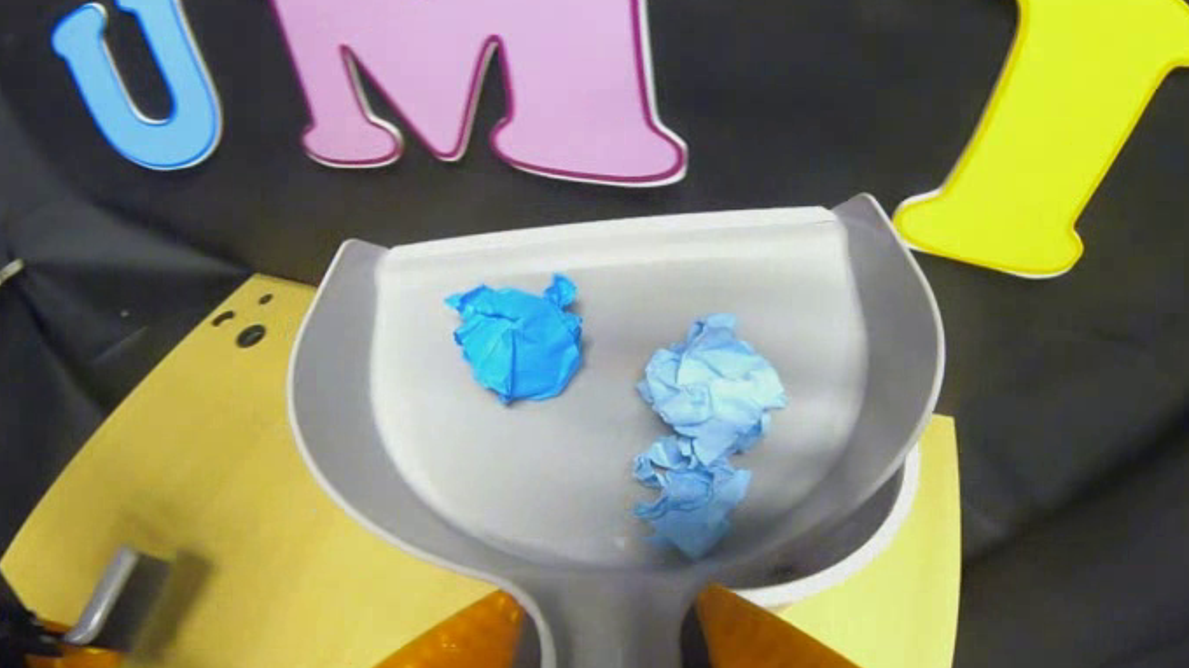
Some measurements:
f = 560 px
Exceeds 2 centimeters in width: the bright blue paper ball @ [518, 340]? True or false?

True.

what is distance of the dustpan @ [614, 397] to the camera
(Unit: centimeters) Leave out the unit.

17.6

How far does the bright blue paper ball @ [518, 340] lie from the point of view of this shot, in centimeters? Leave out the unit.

18.3

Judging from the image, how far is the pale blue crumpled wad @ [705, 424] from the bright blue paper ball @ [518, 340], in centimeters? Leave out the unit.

6.8

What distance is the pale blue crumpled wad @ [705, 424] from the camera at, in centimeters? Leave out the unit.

16.4

